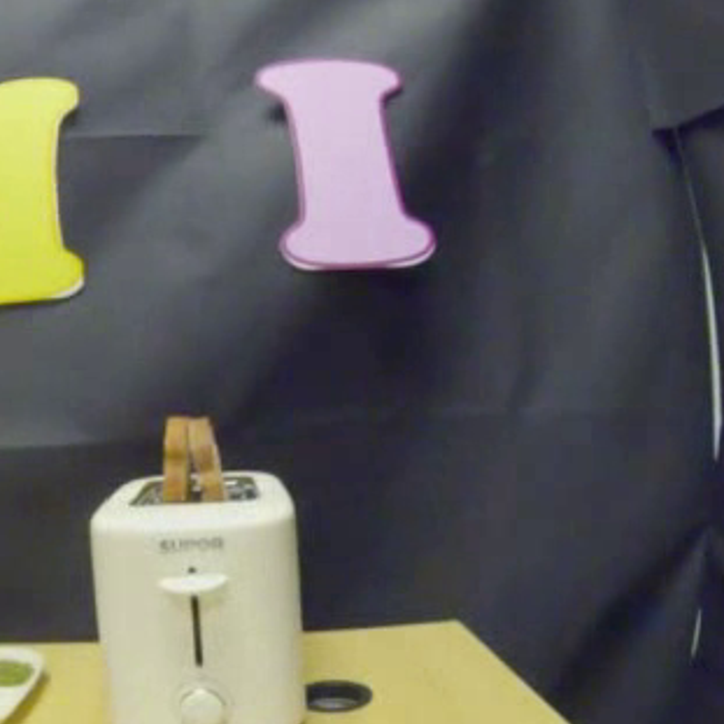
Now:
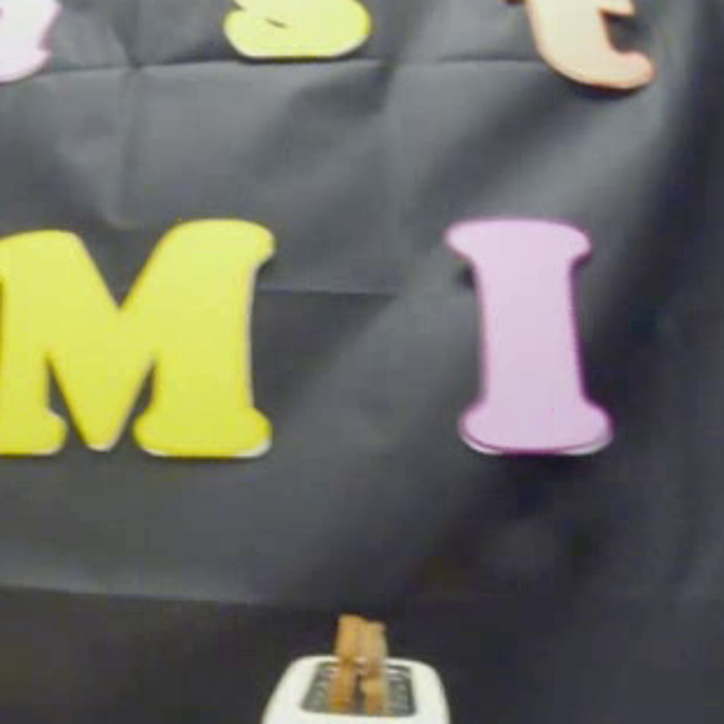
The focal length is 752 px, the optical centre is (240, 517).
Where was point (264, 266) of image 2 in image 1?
[70, 116]
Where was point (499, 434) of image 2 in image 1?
[320, 250]
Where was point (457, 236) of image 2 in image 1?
[267, 76]
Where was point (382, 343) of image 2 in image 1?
[195, 178]
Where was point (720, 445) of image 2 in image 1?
[553, 264]
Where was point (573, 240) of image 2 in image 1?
[384, 77]
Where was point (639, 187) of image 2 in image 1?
[451, 36]
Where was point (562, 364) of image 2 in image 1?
[380, 184]
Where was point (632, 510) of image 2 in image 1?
[466, 330]
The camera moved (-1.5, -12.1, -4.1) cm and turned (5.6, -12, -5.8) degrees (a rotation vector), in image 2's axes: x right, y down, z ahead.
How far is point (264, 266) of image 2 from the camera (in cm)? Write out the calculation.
Same point in image 1: (70, 116)
Lens distortion: too large to triangulate
Estimated depth ≈ 83.3 cm
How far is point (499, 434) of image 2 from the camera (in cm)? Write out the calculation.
Same point in image 1: (320, 250)
Lens distortion: too large to triangulate
Estimated depth ≈ 78.6 cm
